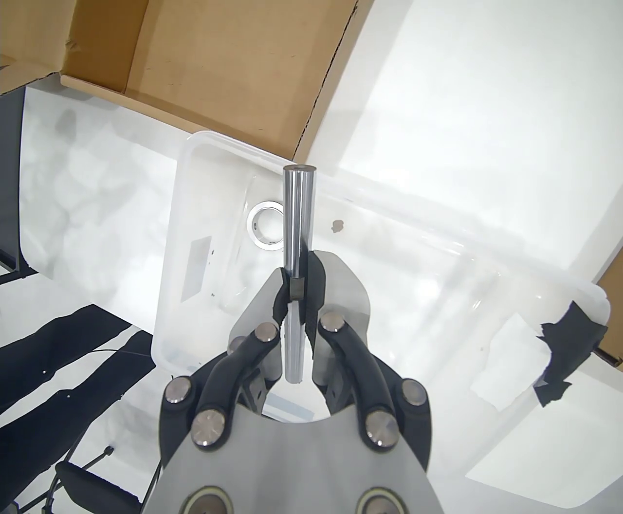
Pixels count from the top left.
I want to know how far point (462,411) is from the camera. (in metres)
0.275 m
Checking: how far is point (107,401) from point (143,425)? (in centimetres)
99.8 cm
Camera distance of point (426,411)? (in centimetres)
6.5 cm
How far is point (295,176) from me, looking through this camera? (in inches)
3.8 in
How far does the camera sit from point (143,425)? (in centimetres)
144.5 cm
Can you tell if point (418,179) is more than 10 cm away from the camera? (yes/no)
yes
